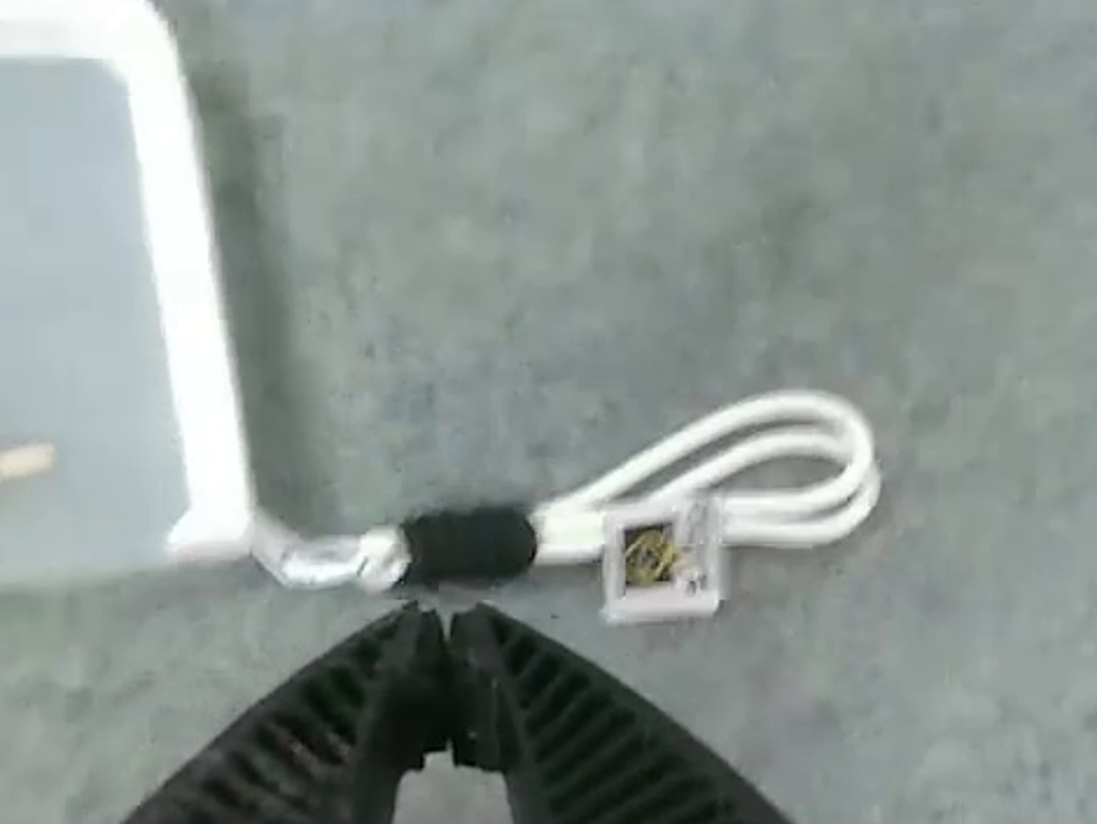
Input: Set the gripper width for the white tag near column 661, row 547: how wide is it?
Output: around 3.0 centimeters
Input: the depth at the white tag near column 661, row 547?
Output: around 25.3 centimeters
